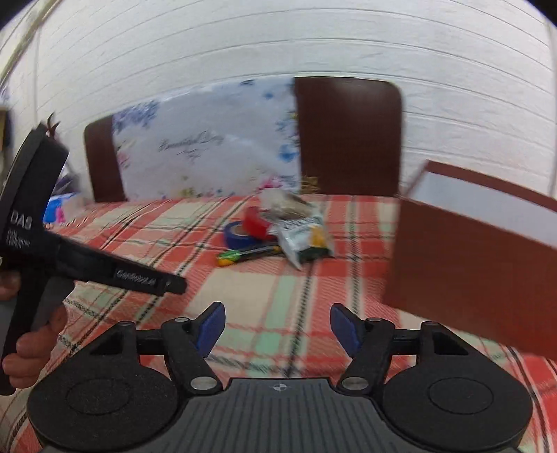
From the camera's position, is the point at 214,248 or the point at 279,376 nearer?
the point at 279,376

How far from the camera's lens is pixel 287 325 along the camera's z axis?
0.211 m

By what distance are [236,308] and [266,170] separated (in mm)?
343

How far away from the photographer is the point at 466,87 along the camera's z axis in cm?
35.1

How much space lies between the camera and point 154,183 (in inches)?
22.20

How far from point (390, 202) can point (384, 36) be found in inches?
13.32

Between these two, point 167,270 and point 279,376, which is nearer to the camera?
point 279,376

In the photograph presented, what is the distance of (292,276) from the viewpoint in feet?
0.897

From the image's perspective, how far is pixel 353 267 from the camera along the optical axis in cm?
28.0

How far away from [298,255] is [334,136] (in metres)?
0.285

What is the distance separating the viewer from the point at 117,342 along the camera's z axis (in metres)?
0.072

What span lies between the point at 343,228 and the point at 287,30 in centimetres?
40.7

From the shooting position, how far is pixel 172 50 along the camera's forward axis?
424mm

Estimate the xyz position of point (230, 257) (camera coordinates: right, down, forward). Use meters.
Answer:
(-0.060, 0.012, 0.295)

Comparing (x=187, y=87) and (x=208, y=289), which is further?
(x=187, y=87)

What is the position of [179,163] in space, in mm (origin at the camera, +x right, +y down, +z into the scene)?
(-230, -186, 527)

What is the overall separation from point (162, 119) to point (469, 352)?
0.622 m

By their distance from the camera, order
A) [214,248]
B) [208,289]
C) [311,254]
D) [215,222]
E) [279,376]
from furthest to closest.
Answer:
1. [215,222]
2. [214,248]
3. [311,254]
4. [208,289]
5. [279,376]

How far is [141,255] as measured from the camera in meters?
0.327

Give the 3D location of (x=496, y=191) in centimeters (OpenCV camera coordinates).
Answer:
(27.1, -7.0, 23.8)

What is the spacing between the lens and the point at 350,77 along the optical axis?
39.3 centimetres

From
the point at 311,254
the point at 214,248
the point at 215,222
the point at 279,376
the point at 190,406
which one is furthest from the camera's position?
the point at 215,222

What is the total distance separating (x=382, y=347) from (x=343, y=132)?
17.68 inches
